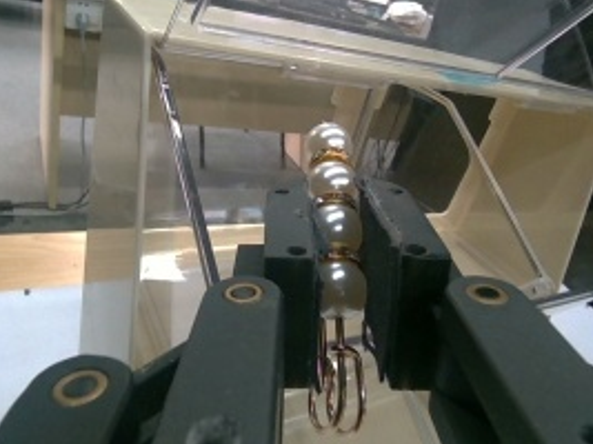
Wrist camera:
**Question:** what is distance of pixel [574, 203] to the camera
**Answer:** 28.6 cm

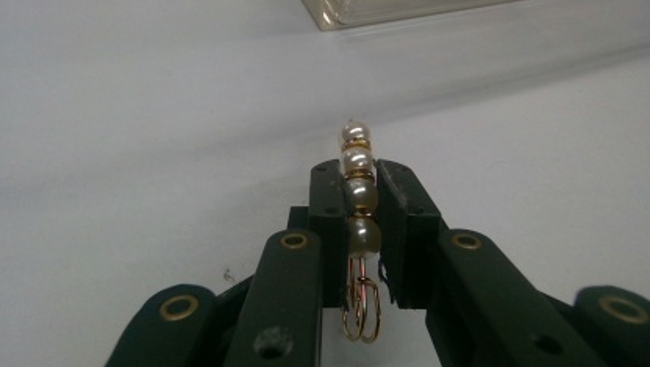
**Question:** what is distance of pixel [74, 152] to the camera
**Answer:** 13.1 cm

